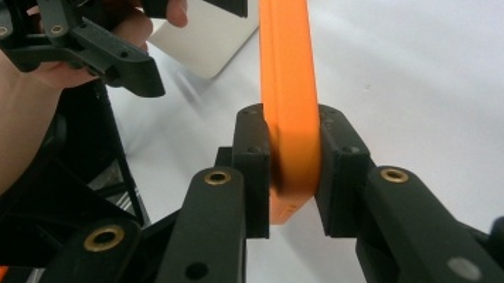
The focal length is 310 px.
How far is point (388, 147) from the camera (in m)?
0.224
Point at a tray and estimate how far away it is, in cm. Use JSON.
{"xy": [213, 45], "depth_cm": 33.9}
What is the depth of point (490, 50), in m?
0.211
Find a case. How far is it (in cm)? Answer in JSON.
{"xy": [290, 101], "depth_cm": 10.1}
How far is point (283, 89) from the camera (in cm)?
10.1
